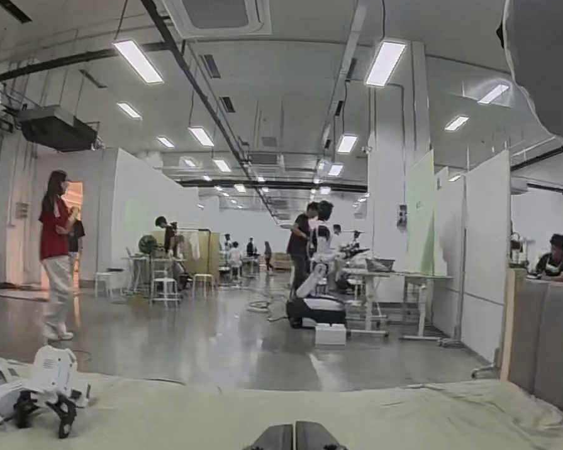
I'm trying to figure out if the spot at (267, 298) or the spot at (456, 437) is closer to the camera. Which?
The spot at (456, 437).
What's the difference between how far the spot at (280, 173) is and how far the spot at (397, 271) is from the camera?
403 cm.
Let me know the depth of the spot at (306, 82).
719 cm.
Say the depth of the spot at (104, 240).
662 cm.
